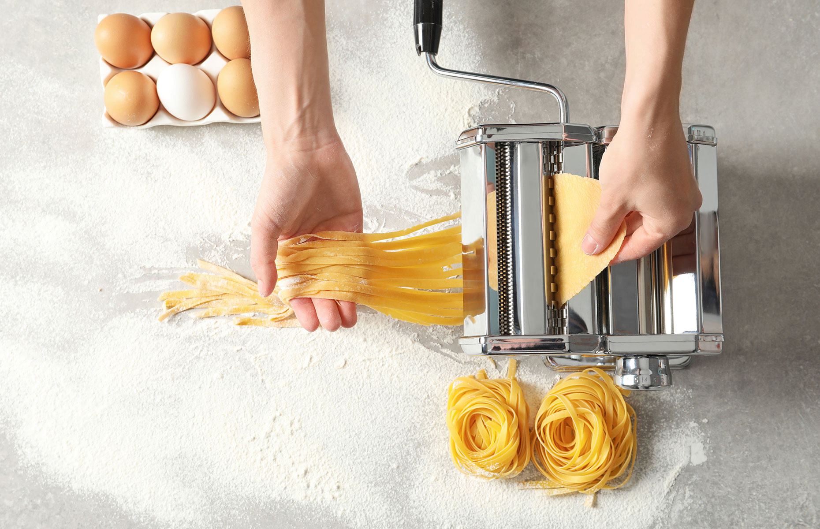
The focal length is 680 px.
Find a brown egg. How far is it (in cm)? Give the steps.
Position in the image: (181, 38)
Opposite edges: (151, 32), (210, 43)
Span in pixels = sqrt((210 - 151)^2 + (43 - 32)^2) = 60 px
Physical span ≈ 4.4 cm
Depth = focal length * physical span / span in pixels = 680 * 4.4 / 60 = 49.9 cm
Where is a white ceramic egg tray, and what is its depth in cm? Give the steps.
Position in the image: (161, 65)
Opposite edges: (100, 60), (257, 116)
Span in pixels = sqrt((257 - 100)^2 + (116 - 60)^2) = 167 px
Physical span ≈ 12.6 cm
Depth = focal length * physical span / span in pixels = 680 * 12.6 / 167 = 51.3 cm
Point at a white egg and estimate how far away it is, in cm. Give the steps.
Position in the image: (186, 92)
Opposite edges: (160, 72), (210, 110)
Span in pixels = sqrt((210 - 160)^2 + (110 - 72)^2) = 63 px
Physical span ≈ 4.6 cm
Depth = focal length * physical span / span in pixels = 680 * 4.6 / 63 = 49.7 cm
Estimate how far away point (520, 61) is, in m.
0.516
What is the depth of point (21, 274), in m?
0.529
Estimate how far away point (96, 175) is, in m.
0.528
